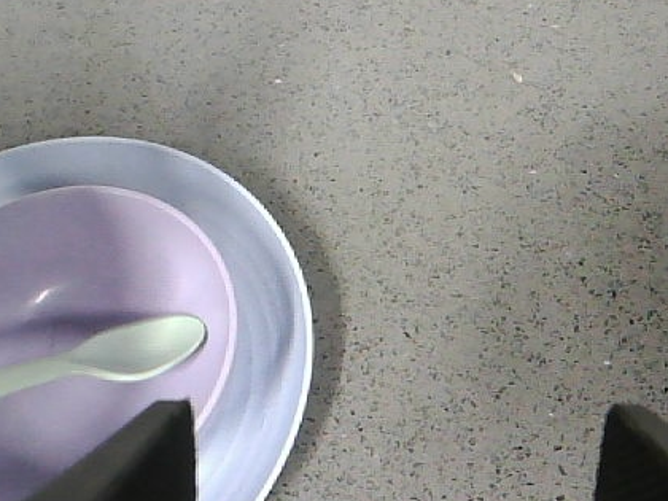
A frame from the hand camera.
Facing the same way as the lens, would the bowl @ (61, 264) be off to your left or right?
left
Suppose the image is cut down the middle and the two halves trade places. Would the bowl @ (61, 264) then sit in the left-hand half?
no
